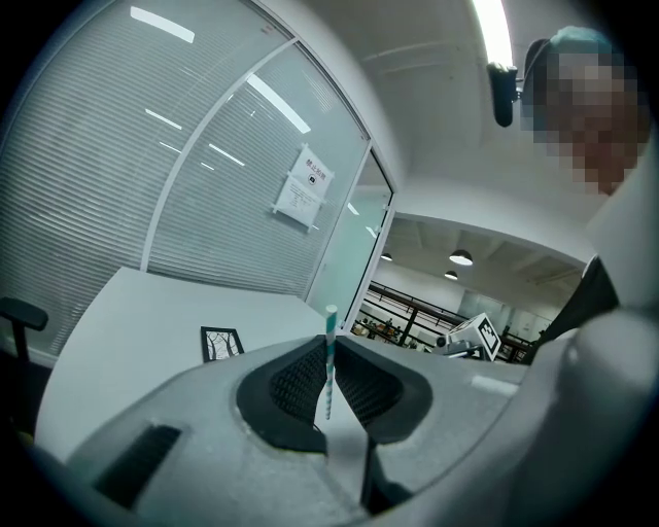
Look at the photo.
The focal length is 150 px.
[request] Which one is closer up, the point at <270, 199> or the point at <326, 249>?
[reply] point at <270, 199>
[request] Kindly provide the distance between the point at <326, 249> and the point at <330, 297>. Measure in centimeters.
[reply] 61
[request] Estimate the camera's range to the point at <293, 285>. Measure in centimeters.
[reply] 116
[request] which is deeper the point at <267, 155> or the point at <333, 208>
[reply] point at <333, 208>
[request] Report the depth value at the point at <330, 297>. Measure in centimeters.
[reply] 163
